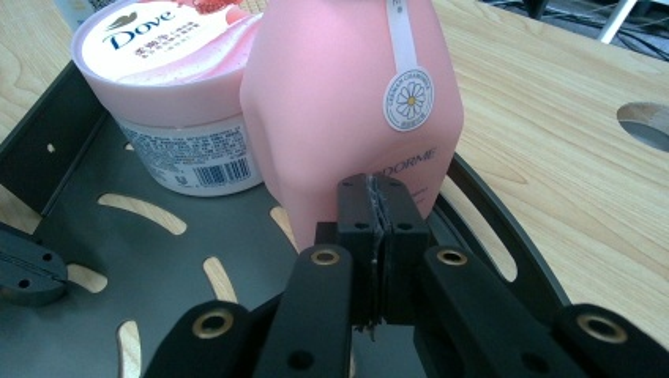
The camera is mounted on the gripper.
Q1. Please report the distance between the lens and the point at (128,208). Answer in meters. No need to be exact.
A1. approx. 0.18 meters

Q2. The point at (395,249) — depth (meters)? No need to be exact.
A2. approx. 0.08 meters

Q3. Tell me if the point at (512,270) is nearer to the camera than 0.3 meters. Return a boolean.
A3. true

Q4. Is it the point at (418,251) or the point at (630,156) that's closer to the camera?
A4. the point at (418,251)

